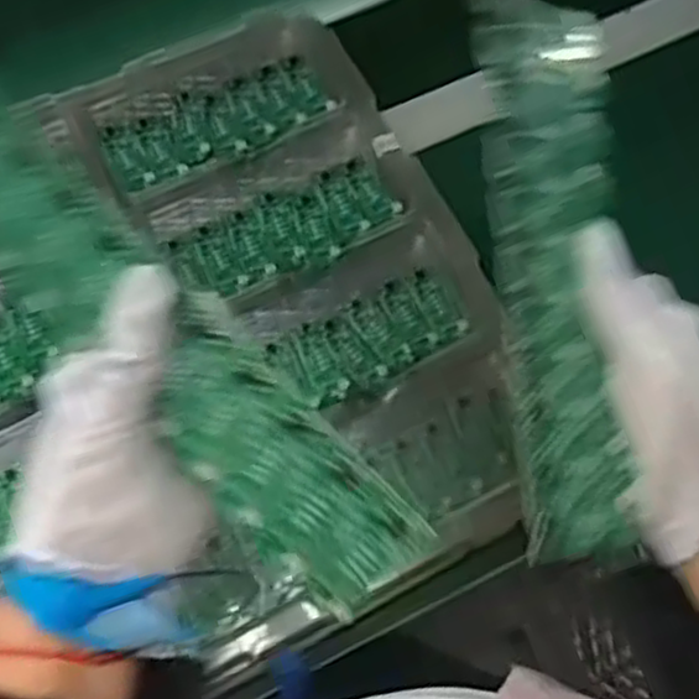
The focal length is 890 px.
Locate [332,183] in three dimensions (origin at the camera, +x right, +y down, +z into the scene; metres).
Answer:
(-0.012, -0.115, 0.625)

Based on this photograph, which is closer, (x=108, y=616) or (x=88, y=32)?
(x=108, y=616)

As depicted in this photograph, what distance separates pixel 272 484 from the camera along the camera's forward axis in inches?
12.20

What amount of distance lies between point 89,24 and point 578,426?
73.7cm

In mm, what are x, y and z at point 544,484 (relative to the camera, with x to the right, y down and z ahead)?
(76, 52, 347)

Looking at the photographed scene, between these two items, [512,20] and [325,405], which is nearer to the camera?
[512,20]

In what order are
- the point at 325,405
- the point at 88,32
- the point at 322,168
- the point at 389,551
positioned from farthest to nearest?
the point at 88,32 > the point at 322,168 > the point at 325,405 > the point at 389,551

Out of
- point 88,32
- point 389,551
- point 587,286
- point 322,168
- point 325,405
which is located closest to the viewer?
point 389,551

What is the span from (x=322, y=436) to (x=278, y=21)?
0.461 metres

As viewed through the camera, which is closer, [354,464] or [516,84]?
[354,464]

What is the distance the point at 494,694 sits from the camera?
44.6 cm

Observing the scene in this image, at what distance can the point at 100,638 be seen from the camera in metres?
0.304

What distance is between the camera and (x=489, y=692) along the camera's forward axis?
0.447 meters

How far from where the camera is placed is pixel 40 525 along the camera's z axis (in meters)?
0.300

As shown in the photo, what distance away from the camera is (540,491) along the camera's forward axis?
345mm

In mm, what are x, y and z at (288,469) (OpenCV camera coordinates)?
(-21, 42, 307)

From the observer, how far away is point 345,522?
11.92 inches

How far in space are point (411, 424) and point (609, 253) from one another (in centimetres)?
23.6

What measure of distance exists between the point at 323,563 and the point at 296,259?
1.062 feet

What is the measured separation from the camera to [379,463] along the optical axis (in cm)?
56.3

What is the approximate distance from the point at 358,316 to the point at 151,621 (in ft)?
1.021

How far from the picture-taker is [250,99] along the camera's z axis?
648 mm

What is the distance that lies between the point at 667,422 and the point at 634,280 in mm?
59
